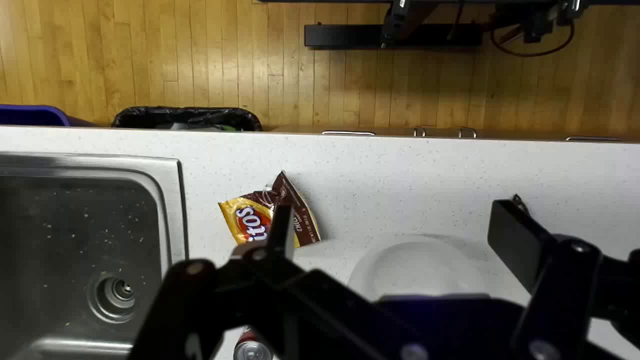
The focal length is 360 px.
Operator: distance camera the sink at x=172, y=210
[m]
Robot: 0.59
Operator: distance camera pixel x=24, y=81
[m]
Robot: 1.45
Operator: distance camera pixel x=460, y=125
[m]
Robot: 1.37
Operator: distance camera pixel x=610, y=22
[m]
Robot: 1.27
Operator: distance camera pixel x=500, y=116
[m]
Robot: 1.36
Operator: distance camera pixel x=69, y=27
[m]
Robot: 1.40
